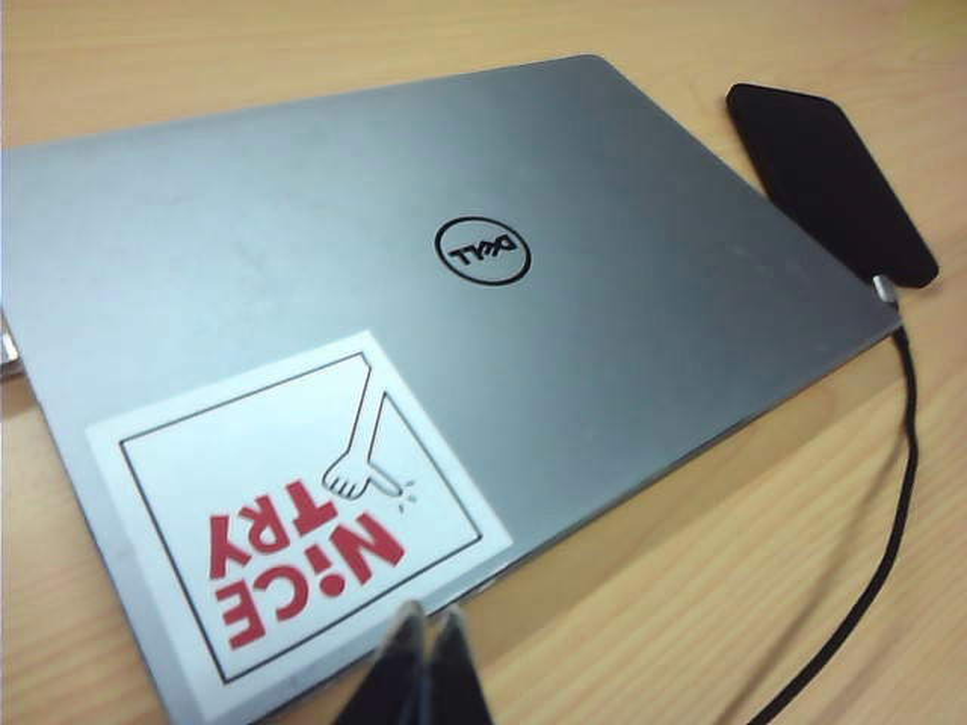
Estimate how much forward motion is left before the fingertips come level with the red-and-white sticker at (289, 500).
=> Around 0.088 m forward.
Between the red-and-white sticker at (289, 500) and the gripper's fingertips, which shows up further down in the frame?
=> In the frame, the gripper's fingertips appear further down.
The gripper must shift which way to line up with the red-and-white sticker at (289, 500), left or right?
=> left
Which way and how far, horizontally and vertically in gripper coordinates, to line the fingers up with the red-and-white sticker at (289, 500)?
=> You'd move 0.051 m left and 0.050 m down.
